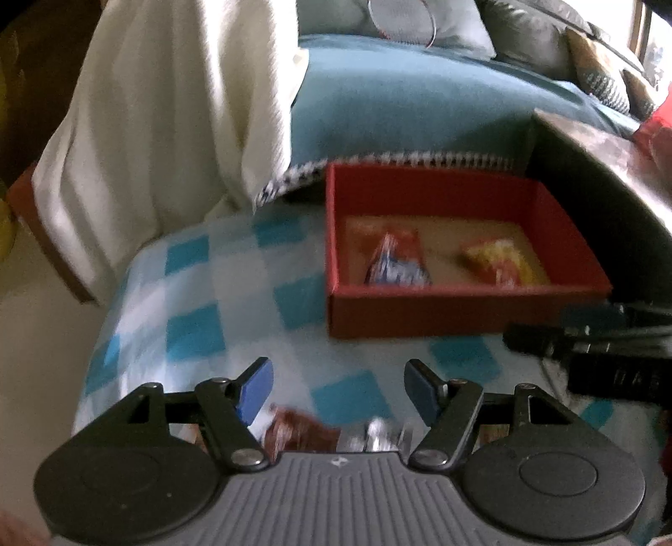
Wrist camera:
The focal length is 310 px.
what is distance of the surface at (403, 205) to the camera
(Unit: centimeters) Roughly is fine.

37 cm from the camera.

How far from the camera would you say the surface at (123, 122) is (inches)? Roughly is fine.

It's roughly 9 in from the lens.

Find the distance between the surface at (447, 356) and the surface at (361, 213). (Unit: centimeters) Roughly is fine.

approx 20 cm

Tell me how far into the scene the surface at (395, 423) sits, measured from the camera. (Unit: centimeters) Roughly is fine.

About 23 cm.

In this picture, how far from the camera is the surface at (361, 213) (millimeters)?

Looks like 375 mm.

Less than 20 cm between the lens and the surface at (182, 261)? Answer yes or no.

no

